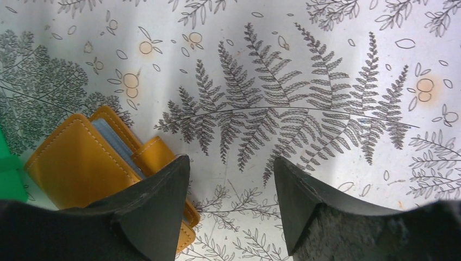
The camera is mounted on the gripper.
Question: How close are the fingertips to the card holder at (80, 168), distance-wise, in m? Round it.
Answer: Approximately 0.09 metres.

